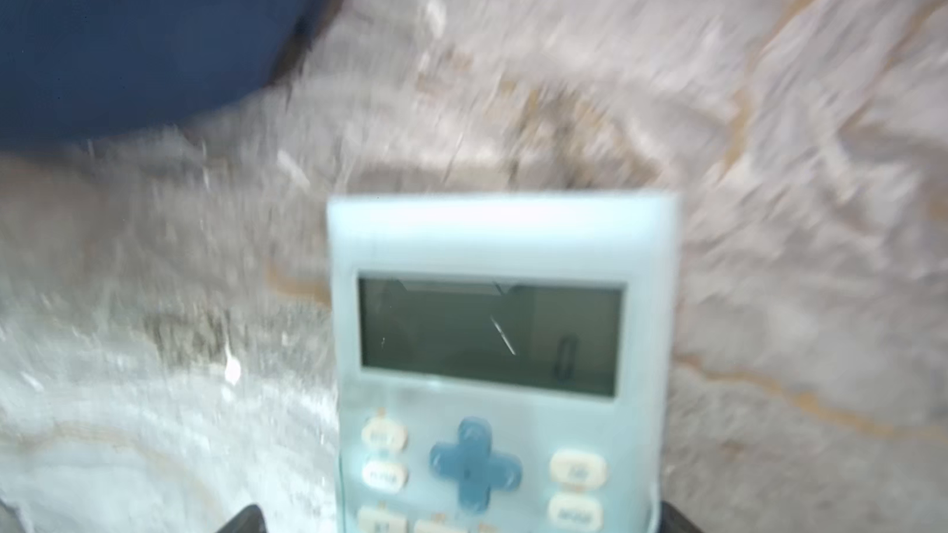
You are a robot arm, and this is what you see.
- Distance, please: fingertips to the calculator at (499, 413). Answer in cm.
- 3.0 cm
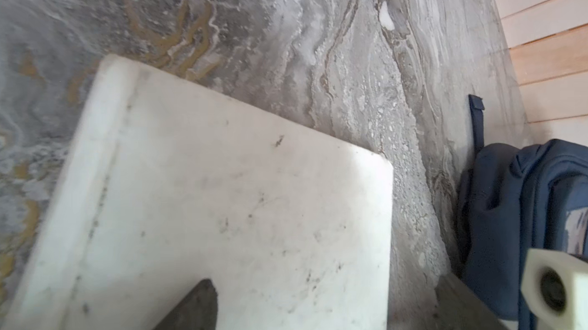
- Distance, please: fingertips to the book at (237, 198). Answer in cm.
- 4.3 cm
